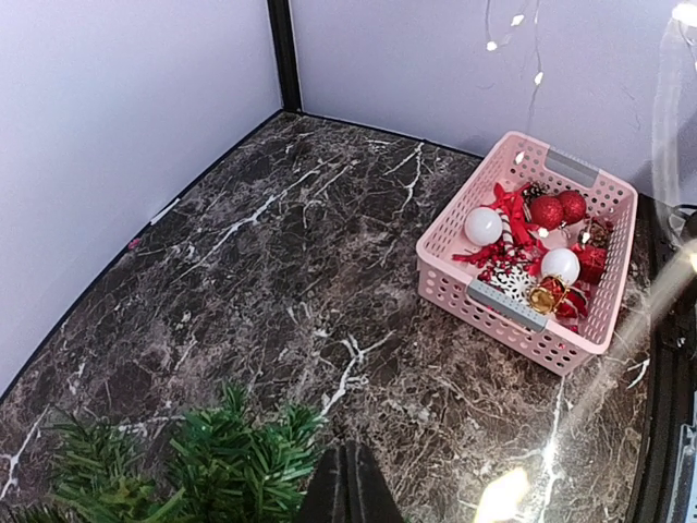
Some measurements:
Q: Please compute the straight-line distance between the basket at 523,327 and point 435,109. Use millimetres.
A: 458 millimetres
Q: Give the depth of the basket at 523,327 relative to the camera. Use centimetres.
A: 32.3 centimetres
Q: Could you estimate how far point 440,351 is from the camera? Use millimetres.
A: 370 millimetres
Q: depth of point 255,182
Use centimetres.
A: 56.7 centimetres
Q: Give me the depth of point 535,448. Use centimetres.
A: 29.4 centimetres
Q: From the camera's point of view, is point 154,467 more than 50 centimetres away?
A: Nope
